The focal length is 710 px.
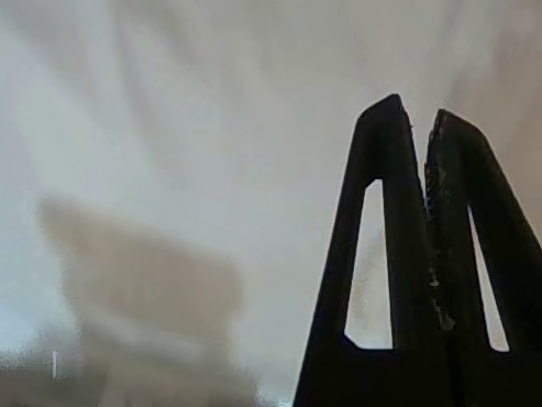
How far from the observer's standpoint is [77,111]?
16.55 inches

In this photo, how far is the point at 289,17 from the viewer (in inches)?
15.30

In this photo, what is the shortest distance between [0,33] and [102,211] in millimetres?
116

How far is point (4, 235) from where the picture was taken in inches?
19.30

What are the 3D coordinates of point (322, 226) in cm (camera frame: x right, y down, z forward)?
(2.9, 1.2, 39.5)

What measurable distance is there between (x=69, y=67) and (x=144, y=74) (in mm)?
45

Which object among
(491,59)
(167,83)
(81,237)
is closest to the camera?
(491,59)

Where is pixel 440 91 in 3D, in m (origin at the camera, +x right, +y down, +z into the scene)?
(0.090, -0.059, 0.369)

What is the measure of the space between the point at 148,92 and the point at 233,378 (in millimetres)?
225

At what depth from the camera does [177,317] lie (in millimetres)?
483

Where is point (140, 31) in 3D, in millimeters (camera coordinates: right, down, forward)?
(-71, -96, 402)

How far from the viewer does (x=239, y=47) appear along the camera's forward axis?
1.288ft

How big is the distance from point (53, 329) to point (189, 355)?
114 millimetres

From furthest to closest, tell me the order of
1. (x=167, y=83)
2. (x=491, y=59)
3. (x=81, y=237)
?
(x=81, y=237) → (x=167, y=83) → (x=491, y=59)

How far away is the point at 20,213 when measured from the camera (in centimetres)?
47.1

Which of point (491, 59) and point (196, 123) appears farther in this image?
point (196, 123)

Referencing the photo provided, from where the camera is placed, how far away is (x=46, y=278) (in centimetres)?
50.6

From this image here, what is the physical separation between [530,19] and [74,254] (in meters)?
0.32

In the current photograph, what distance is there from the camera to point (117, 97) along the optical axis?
0.41 metres

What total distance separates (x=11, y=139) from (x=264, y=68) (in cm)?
16.1

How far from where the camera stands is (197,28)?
397 millimetres

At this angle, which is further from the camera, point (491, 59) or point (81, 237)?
point (81, 237)
